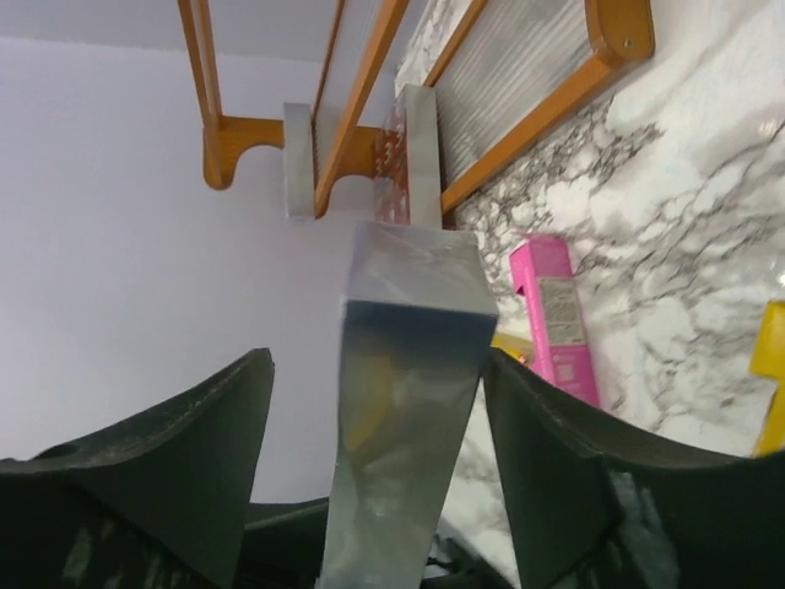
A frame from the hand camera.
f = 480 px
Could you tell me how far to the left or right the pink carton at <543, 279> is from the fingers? 12.2 cm to the right
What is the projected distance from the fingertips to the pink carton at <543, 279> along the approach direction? 16.8 cm
